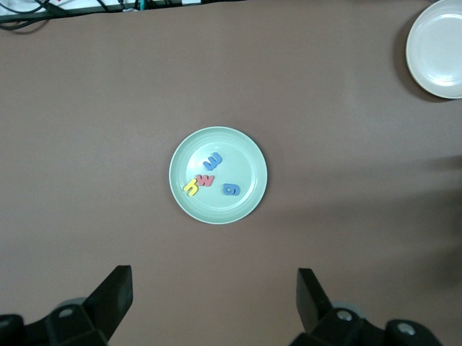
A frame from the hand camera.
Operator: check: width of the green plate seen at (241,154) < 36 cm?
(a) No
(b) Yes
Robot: (b)
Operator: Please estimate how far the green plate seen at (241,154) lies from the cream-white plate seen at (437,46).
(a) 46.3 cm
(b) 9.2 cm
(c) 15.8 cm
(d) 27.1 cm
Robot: (a)
